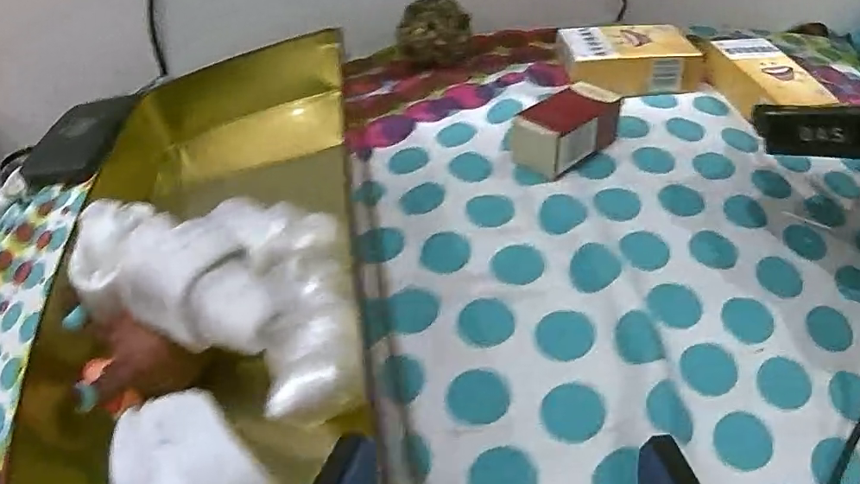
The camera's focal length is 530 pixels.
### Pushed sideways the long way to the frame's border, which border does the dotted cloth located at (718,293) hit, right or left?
Left.

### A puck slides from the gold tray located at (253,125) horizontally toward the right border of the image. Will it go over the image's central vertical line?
Yes.

